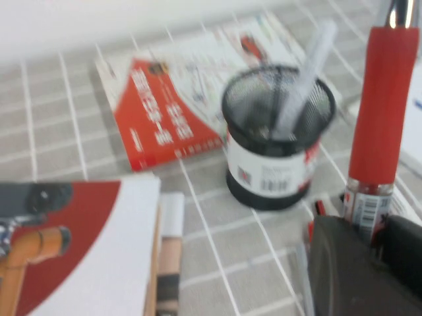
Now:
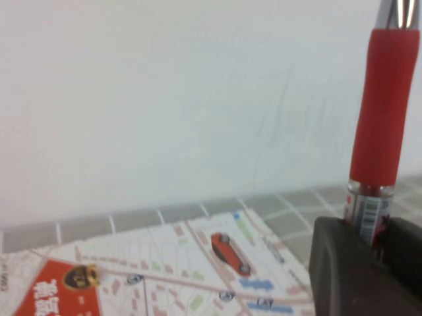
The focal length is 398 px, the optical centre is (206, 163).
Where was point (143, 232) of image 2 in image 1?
[192, 38]
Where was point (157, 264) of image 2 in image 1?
[204, 58]
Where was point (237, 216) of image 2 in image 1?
[260, 22]
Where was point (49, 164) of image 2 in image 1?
out of view
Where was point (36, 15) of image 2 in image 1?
out of view
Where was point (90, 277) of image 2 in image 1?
[163, 68]
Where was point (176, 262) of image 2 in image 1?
[217, 56]
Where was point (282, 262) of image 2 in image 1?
[291, 52]
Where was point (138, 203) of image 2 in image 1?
[185, 18]
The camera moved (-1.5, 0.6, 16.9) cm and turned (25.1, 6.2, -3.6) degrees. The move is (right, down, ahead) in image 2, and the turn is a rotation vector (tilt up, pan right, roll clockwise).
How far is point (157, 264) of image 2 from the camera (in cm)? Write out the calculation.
Match in image 1: (204, 58)
Lens distortion: small
Without the rotation = (204, 58) rotated by (-25.1, -6.2, 3.6) degrees = (161, 234)
Parallax in y = 234 - 264 = -30 px
Pixels from centre = 234 - 163 = 71 px
Depth = (focal length * move down - pixels from centre * move ahead) / parallax = (398 * 0.6 - 71 * 16.9) / (-30) = (238.8 - 1199.9) / (-30) = -961.1 / (-30) = 32.0 cm
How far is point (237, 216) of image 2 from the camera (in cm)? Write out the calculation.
Match in image 1: (260, 22)
Lens distortion: small
Without the rotation = (260, 22) rotated by (-25.1, -6.2, 3.6) degrees = (217, 205)
Parallax in x = 217 - 237 = -20 px
Pixels from centre = 217 - 206 = 11 px
Depth = (focal length * move right - pixels from centre * move ahead) / parallax = (398 * (-1.5) - 11 * 16.9) / (-20) = (-597 - 185.9) / (-20) = -782.9 / (-20) = 39.1 cm
